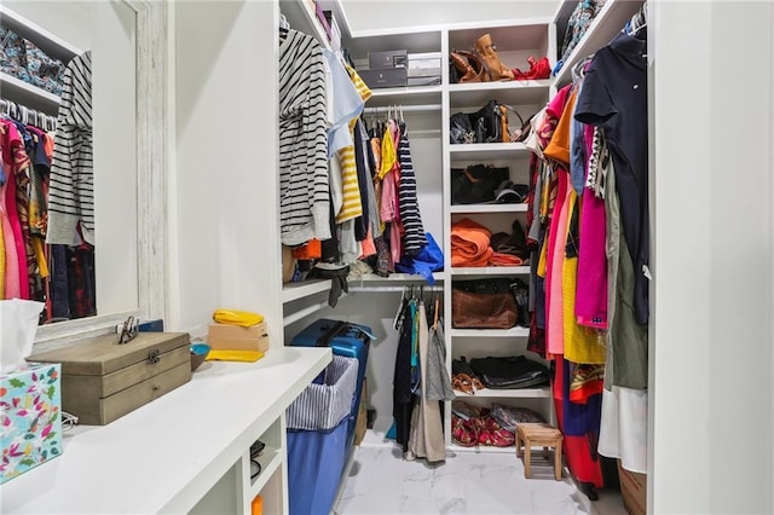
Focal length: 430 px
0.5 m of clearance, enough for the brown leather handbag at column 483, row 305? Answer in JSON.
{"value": true}
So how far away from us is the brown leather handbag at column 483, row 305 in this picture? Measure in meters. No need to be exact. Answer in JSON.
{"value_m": 2.2}
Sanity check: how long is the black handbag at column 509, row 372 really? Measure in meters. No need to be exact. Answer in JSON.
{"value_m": 0.4}
